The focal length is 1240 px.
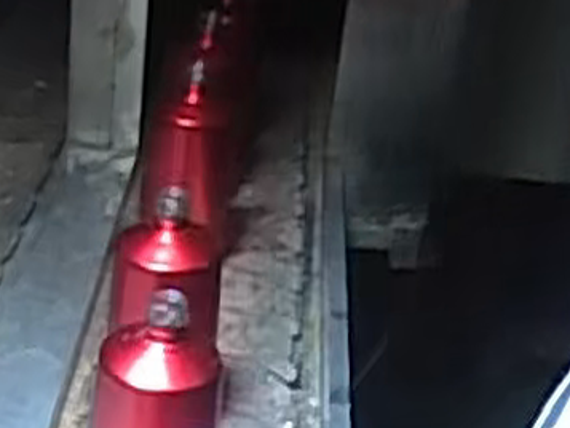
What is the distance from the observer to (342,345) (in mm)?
1066

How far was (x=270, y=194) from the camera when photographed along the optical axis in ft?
4.41

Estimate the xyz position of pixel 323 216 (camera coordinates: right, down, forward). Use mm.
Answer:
(40, 3, 1344)

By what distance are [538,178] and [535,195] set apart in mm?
45

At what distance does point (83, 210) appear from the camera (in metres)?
1.26

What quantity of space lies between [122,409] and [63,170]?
0.62 m

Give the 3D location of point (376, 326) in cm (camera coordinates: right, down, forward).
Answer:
(12.7, 15.9, 177.3)

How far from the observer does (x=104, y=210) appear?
4.126ft

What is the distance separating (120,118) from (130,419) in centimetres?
68.4

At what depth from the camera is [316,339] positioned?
3.680ft

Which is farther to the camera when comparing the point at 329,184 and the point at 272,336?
the point at 329,184

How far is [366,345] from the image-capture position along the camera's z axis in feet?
5.90

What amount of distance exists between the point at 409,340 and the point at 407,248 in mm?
414

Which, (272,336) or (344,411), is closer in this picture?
(344,411)

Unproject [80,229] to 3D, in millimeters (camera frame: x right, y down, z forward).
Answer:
(-202, 15, 1216)

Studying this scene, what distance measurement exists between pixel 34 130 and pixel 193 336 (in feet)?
2.23

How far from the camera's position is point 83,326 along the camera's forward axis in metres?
1.09

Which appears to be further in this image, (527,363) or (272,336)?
(527,363)

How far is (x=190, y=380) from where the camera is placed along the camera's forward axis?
0.76 metres

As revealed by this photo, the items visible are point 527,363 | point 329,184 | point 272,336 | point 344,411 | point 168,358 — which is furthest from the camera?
point 527,363

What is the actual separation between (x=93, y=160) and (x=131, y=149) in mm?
65

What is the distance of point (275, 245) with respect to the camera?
125.4cm

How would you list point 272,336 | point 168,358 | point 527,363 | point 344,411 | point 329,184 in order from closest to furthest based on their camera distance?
point 168,358, point 344,411, point 272,336, point 329,184, point 527,363
